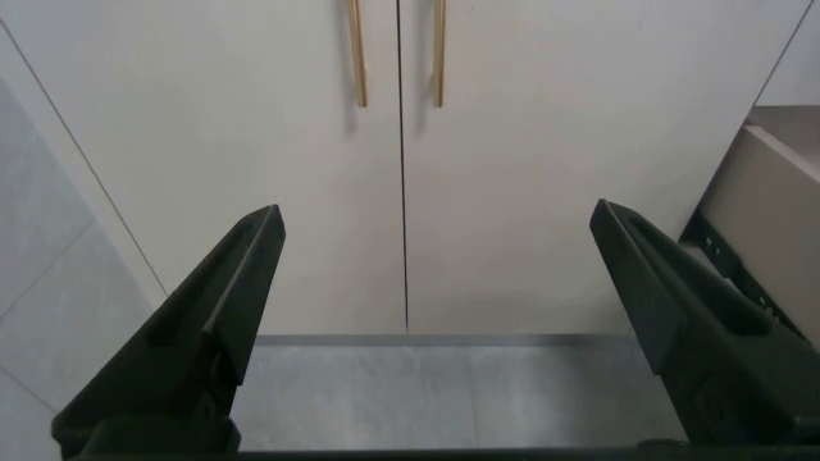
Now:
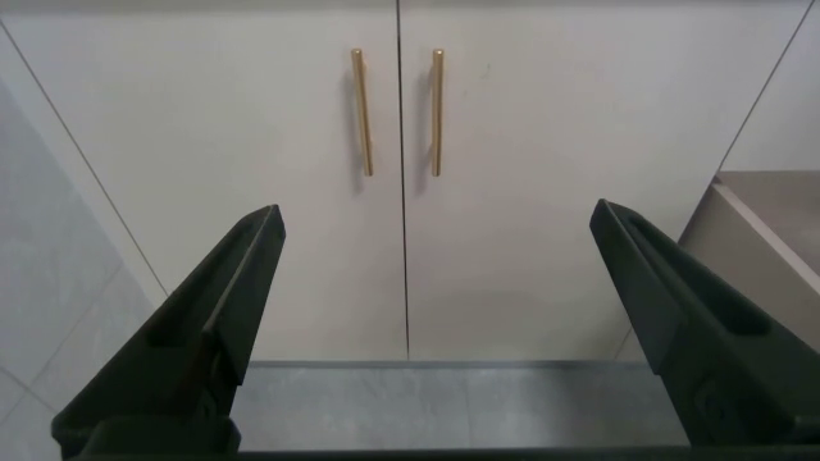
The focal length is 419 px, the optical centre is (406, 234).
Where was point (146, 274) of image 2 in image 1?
[121, 232]
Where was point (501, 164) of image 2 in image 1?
[511, 98]
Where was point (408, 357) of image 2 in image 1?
[407, 330]
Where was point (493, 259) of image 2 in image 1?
[501, 215]
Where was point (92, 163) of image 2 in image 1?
[54, 95]
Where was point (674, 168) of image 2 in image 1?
[702, 105]
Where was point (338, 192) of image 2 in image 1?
[330, 132]
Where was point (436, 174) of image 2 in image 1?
[438, 106]
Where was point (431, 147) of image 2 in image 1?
[432, 76]
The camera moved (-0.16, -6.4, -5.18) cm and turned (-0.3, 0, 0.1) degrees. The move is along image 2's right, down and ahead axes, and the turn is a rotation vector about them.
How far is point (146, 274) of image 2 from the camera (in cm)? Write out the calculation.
In image 1: (121, 232)
Lens distortion: small
Without the rotation = (121, 232) rotated by (0.3, 0, -0.1) degrees = (121, 230)
Disparity in y = 230 − 274 = -44 px
Pixels from centre = 230 − 234 = -4 px
Depth = (focal length × move down − pixels from centre × move ahead) ÷ disparity = (419 × (-6.4) − (-4) × (-5.18)) ÷ (-44) = (-2681.6 − 20.72) ÷ (-44) = -2702.32 ÷ (-44) = 61.4 cm
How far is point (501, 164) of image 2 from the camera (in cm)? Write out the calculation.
In image 1: (511, 98)
Lens distortion: small
Without the rotation = (511, 98) rotated by (0.3, 0, -0.1) degrees = (511, 95)
Disparity in y = 95 − 164 = -69 px
Pixels from centre = 95 − 234 = -139 px
Depth = (focal length × move down − pixels from centre × move ahead) ÷ disparity = (419 × (-6.4) − (-139) × (-5.18)) ÷ (-69) = (-2681.6 − 720.02) ÷ (-69) = -3401.62 ÷ (-69) = 49.3 cm
